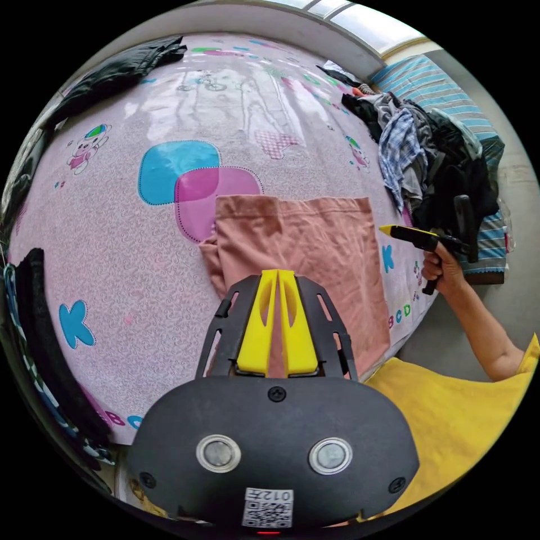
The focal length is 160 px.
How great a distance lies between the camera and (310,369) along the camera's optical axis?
60mm

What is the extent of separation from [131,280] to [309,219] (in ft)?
0.936

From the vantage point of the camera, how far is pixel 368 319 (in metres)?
0.313

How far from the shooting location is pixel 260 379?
0.051 meters

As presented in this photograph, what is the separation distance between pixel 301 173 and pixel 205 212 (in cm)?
19.1

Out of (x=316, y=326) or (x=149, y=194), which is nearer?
(x=316, y=326)

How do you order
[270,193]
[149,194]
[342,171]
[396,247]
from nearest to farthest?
[149,194], [270,193], [342,171], [396,247]

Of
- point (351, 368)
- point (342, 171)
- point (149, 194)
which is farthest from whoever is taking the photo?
point (342, 171)

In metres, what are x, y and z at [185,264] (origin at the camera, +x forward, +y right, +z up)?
(0.188, -0.113, 0.012)

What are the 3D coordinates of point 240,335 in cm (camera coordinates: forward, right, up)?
(7.3, -1.5, -3.0)

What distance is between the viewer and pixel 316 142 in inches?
11.32

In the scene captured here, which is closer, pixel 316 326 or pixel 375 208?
pixel 316 326

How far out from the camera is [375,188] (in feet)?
1.227

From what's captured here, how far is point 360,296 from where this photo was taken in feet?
0.983

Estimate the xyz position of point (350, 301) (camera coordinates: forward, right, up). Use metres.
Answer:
(0.285, 0.154, -0.054)

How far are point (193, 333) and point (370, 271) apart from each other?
36.9 centimetres

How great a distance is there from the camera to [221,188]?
8.19 inches

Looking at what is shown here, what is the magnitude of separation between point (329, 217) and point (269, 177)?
129 millimetres

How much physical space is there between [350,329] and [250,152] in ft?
1.258

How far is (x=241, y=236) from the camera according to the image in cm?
21.2

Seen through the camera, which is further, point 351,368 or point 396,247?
point 396,247

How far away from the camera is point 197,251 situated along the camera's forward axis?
0.194 meters

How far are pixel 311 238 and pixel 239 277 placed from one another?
0.445ft
